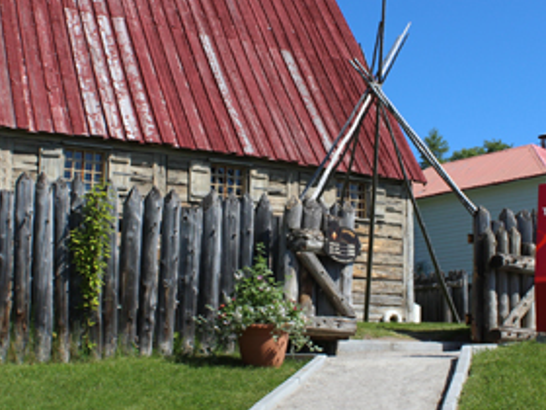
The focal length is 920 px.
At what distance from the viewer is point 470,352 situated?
434 inches

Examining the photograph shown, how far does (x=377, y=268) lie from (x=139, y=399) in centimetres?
994

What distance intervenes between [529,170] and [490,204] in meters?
2.12

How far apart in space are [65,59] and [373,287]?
23.7ft

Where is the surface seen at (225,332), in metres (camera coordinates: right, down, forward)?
(-0.58, 1.56, 11.44)

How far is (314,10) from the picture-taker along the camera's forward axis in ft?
70.9

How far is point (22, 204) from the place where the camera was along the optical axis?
10816mm

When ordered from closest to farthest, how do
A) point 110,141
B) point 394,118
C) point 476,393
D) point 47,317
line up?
point 476,393 < point 47,317 < point 110,141 < point 394,118

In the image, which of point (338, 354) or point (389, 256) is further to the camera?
point (389, 256)

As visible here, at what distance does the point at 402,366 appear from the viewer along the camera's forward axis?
10780mm

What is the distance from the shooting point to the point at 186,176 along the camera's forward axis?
55.6 ft

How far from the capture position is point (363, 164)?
18.4 m

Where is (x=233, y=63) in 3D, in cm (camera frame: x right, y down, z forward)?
(-82, -289, 1875)

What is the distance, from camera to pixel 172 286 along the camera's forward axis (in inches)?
453

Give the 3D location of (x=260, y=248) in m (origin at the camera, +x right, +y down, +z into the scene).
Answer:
(-0.16, 0.57, 12.03)

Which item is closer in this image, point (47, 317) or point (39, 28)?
point (47, 317)

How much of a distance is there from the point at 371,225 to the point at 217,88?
4.23 m

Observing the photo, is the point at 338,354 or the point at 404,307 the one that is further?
the point at 404,307

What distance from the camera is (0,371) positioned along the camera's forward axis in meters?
9.82

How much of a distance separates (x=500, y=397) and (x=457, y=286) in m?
12.5

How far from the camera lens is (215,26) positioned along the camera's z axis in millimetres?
19455

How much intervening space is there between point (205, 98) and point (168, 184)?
6.47ft

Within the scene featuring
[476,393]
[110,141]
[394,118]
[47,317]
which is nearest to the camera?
[476,393]
